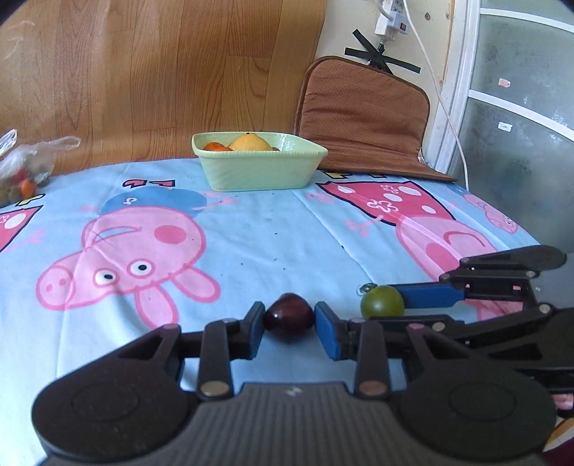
Calling sorted(objects, key=lambda o: o.y) on pixel coordinates with y pointing down, which is last, the yellow fruit at 250,141 or the dark red fruit at 290,316? Answer: the dark red fruit
If a point cloud filter discards everything nearer than a cutoff distance, which of the dark red fruit at 290,316 or the yellow fruit at 250,141 could survive while the other is cut? Answer: the yellow fruit
If the yellow fruit at 250,141 and the dark red fruit at 290,316 were towed in a line straight toward the camera, would the dark red fruit at 290,316 be in front? Answer: yes
